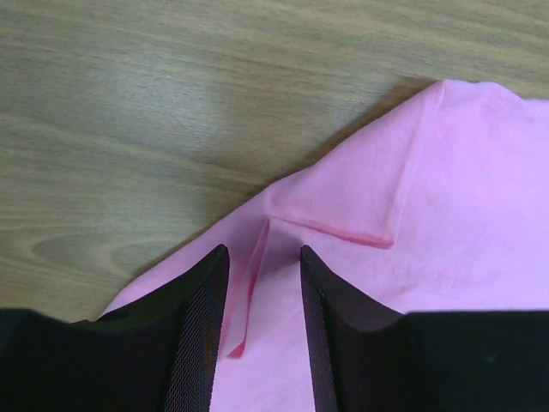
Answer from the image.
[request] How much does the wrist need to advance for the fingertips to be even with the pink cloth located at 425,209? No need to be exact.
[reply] Looks like 1 inch.
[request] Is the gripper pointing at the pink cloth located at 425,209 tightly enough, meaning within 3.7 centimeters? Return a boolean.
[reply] false
